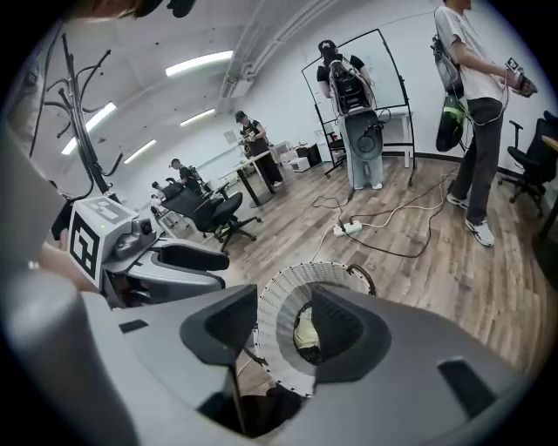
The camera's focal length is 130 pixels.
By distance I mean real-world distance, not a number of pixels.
distance between pixel (272, 190) and pixel (273, 128)	8.7 feet
camera-nearest of pixel (282, 239) and pixel (272, 190)	pixel (282, 239)
distance camera to pixel (273, 128)	12.1 feet
range offset pixel (275, 125) behind pixel (295, 175)	2.2 feet
distance pixel (295, 175) to pixel (282, 239)	6.7 feet
pixel (342, 221) range from camera	3.8 feet
